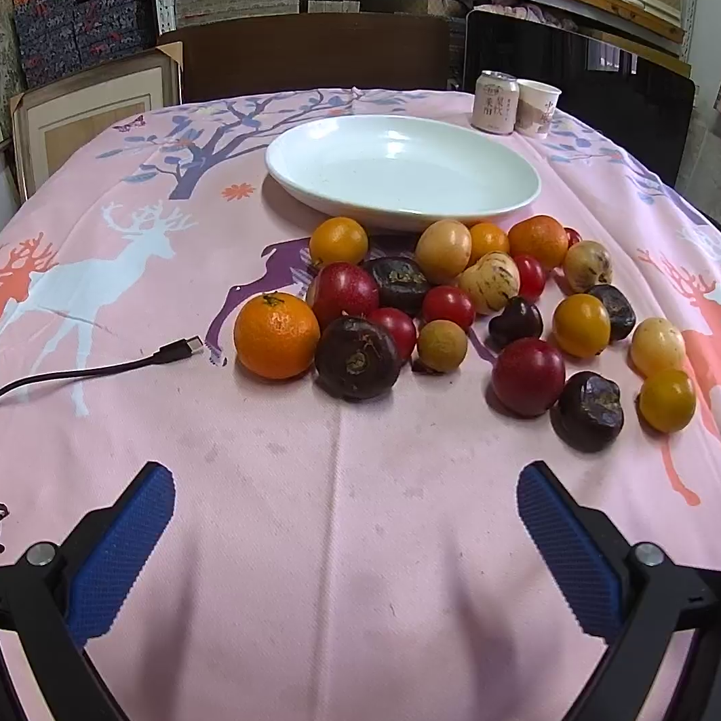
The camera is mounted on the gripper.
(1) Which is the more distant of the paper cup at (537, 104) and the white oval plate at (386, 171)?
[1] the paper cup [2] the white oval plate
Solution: [1] the paper cup
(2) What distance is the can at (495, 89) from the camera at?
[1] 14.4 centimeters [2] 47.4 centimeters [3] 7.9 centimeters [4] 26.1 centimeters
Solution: [2] 47.4 centimeters
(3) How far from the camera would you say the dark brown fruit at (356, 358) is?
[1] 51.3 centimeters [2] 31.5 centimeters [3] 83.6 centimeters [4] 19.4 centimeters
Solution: [4] 19.4 centimeters
